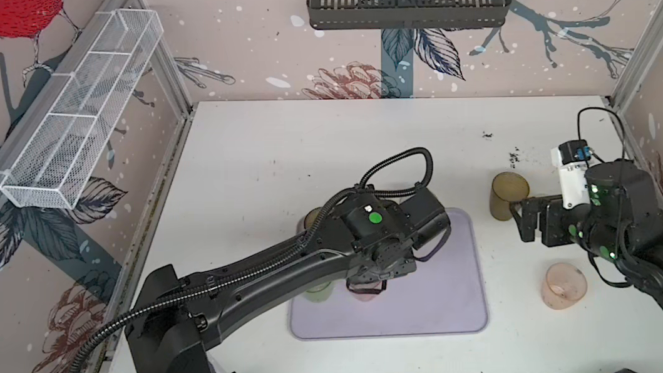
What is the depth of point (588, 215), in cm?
60.1
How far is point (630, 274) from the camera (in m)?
0.502
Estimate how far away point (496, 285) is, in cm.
90.5
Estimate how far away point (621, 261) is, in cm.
50.9
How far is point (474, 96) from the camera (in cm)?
125.9
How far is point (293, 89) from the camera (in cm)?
123.9
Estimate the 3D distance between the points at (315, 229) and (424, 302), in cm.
46.5
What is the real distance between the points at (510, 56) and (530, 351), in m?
0.696
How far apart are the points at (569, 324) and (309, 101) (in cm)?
81.5
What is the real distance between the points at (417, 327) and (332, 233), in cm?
44.5
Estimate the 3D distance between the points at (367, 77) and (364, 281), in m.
0.661
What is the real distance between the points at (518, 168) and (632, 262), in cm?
60.5
